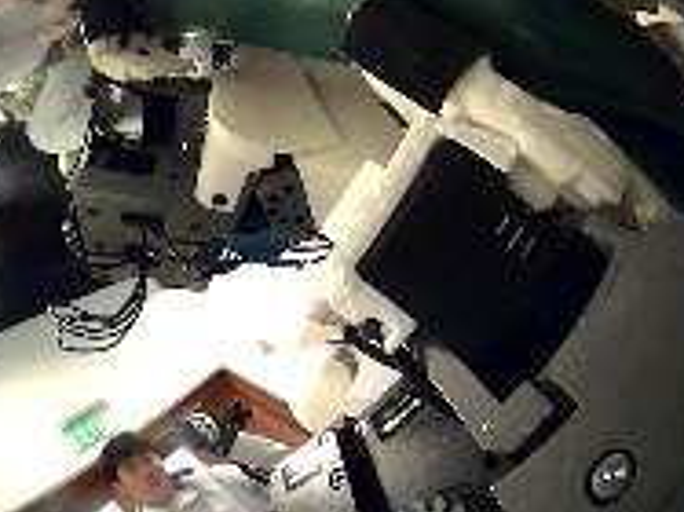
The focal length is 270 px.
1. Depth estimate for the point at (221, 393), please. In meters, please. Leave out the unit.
1.59
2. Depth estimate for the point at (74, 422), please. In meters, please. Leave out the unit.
0.92
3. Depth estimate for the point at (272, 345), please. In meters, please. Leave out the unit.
1.98
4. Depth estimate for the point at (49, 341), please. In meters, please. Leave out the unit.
1.22
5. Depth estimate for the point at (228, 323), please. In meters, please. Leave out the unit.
2.03
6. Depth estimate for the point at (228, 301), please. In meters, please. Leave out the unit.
2.23
